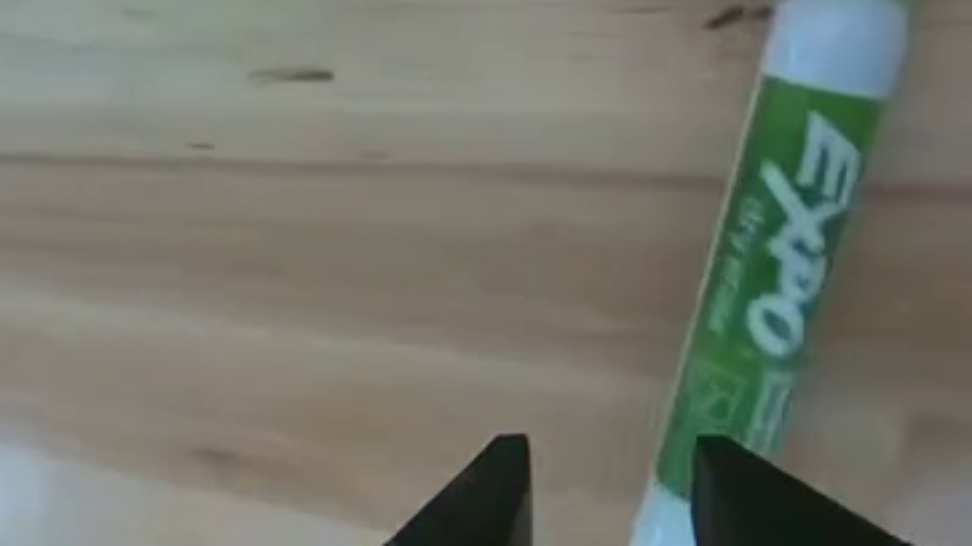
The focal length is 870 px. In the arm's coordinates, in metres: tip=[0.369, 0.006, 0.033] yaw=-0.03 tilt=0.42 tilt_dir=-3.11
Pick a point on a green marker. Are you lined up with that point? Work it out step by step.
Green marker: pixel (772, 287)
Where the gripper would land: (680, 359)
Error right in the picture ≈ 0.015 m
Error up in the picture ≈ 0.019 m
Picture right, in the arm's axes = (cos(yaw), sin(yaw)) = (cos(-0.03), sin(-0.03)) = (1.000, -0.030)
Picture up, in the arm's axes = (-sin(yaw), cos(yaw)) = (0.030, 1.000)
Move = error right × picture right + error up × picture up = 0.015 × (1.000, -0.030) + 0.019 × (0.030, 1.000) = (0.016, 0.019) m
New position = tip + move = (0.369, 0.006) + (0.016, 0.019) = (0.385, 0.025) m
Length of the move = √(0.016² + 0.019²) = 0.025 m
Lined up (within 0.02 m)? 0.025 ≥ 0.02, so no
